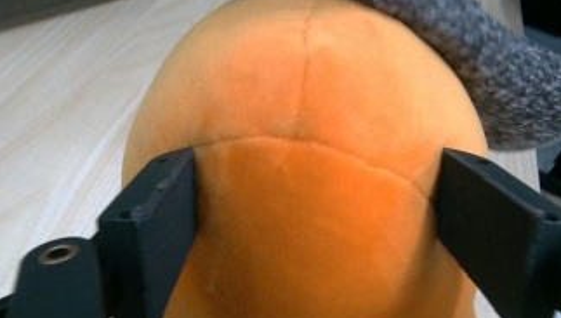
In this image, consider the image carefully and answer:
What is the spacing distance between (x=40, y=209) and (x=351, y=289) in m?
0.15

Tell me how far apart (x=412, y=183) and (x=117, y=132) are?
0.16 meters

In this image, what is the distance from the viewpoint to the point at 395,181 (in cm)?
8.3

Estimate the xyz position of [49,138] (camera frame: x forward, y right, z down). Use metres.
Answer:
(0.188, -0.116, -0.011)

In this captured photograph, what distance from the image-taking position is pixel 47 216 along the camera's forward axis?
0.547 ft

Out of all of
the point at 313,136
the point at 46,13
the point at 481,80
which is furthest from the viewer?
the point at 46,13

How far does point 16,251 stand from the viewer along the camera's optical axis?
0.16 metres

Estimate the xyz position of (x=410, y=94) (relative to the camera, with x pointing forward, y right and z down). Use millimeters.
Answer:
(86, 30, -15)

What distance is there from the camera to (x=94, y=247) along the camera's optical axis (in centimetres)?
6.3

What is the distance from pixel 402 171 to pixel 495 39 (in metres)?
0.07

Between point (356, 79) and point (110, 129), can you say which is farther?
point (110, 129)

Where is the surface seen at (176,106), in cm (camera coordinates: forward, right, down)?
(9.4, -2.6, -1.3)

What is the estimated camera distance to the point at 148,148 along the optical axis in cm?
9.9

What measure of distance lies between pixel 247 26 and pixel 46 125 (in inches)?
5.97

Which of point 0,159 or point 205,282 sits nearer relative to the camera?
point 205,282

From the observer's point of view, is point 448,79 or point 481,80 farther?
point 481,80

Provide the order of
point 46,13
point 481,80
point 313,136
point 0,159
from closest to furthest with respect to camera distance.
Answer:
point 313,136 < point 481,80 < point 0,159 < point 46,13

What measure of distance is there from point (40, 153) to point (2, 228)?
39mm

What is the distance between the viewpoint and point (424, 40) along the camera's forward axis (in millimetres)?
116

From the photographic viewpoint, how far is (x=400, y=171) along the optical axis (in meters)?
0.08

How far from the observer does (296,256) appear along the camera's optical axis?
0.270 ft

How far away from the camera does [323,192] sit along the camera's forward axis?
0.265 ft

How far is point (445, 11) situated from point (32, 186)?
185 mm
